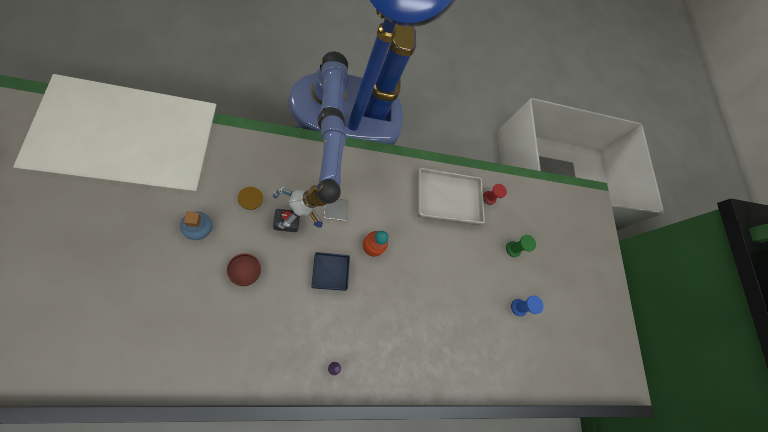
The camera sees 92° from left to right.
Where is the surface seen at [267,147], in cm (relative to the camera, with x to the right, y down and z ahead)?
(-46.2, -27.2, 147.5)

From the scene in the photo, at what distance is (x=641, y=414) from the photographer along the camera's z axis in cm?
147.9

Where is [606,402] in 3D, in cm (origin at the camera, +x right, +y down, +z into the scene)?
(90.4, 75.8, 151.0)

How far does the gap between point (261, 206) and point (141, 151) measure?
1.504 ft

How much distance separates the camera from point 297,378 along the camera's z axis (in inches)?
48.50

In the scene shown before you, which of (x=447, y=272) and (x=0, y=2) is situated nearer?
(x=447, y=272)

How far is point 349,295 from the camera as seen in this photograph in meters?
1.37

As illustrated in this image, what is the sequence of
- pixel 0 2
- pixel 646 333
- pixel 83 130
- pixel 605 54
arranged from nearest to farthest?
pixel 83 130 < pixel 646 333 < pixel 0 2 < pixel 605 54

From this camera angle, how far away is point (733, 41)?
3.91m

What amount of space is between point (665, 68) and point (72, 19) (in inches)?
203.68

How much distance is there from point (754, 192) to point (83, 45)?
5611 mm

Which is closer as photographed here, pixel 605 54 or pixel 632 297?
pixel 632 297

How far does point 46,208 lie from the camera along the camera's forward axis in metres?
1.20

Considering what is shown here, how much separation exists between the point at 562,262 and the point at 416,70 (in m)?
1.95

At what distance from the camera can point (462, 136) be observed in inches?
112.65

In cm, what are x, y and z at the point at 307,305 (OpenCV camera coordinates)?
(-27.1, 31.7, 131.7)

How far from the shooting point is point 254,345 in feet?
4.03

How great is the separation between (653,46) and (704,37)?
783 millimetres

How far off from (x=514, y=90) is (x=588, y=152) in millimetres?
819

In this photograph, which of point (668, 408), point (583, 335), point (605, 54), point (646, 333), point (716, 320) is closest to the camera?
point (583, 335)

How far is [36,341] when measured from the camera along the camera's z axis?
1078mm

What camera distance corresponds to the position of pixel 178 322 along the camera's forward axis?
46.92 inches

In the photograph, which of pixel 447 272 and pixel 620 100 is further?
pixel 620 100
